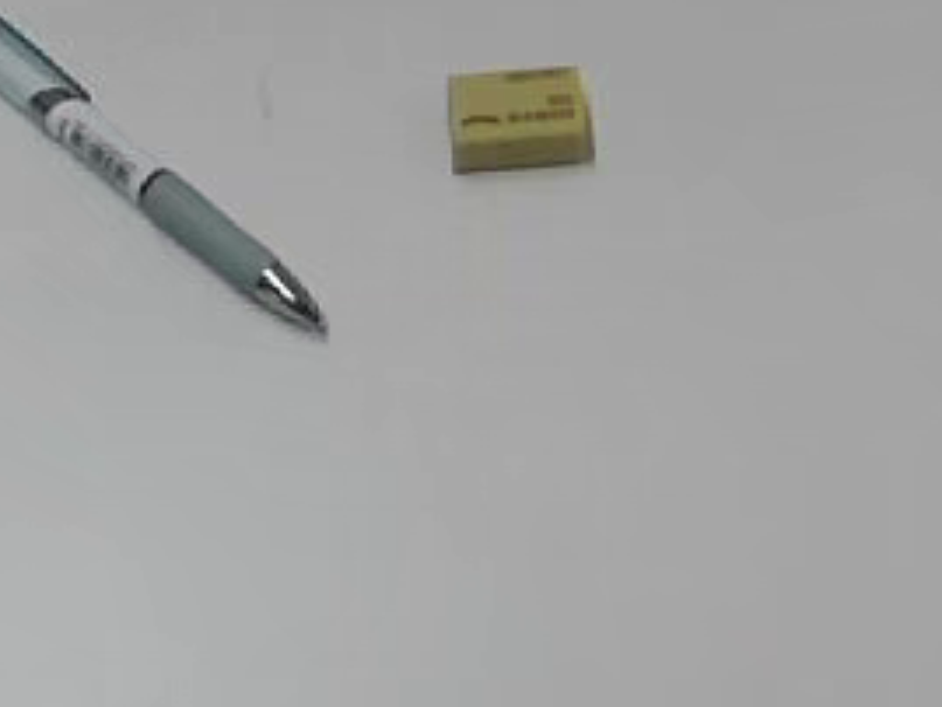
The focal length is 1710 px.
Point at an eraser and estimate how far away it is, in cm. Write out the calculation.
Position in the image: (520, 117)
Opposite edges: (449, 124), (589, 113)
Apparent span = sqrt((589 - 449)**2 + (124 - 113)**2) = 140 px
True span ~ 3.3 cm
Distance from the camera = focal length * true span / apparent span = 1710 * 3.3 / 140 = 40.3 cm
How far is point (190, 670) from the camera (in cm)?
35.6
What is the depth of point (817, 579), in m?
0.359
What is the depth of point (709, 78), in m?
0.421
